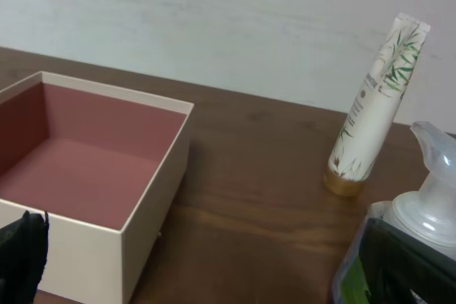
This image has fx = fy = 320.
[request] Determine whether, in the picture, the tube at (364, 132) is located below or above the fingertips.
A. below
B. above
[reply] B.
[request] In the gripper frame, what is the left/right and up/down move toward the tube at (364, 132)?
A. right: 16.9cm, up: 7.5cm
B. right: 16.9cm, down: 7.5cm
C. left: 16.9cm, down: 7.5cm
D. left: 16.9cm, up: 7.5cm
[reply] B.
